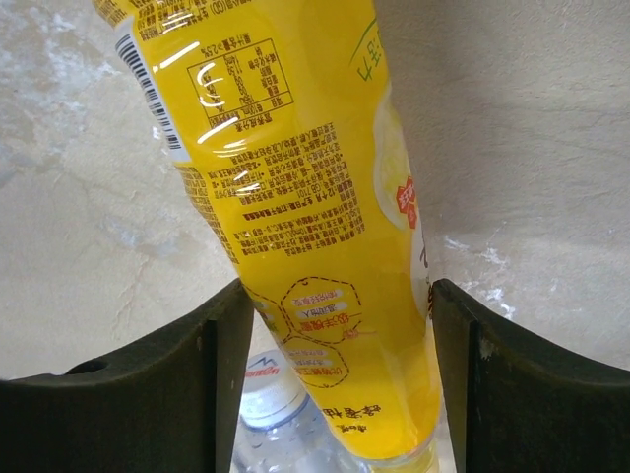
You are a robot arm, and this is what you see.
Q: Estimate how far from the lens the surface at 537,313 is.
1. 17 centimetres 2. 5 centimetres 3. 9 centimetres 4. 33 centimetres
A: 1. 17 centimetres
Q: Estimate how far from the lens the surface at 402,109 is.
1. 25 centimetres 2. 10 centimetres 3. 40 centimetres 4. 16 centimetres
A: 4. 16 centimetres
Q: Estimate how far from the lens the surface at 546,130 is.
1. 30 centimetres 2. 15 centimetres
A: 2. 15 centimetres
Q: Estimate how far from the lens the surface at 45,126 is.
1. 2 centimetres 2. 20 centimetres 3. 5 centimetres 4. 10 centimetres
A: 2. 20 centimetres
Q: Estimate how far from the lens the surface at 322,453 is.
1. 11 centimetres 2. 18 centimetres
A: 2. 18 centimetres
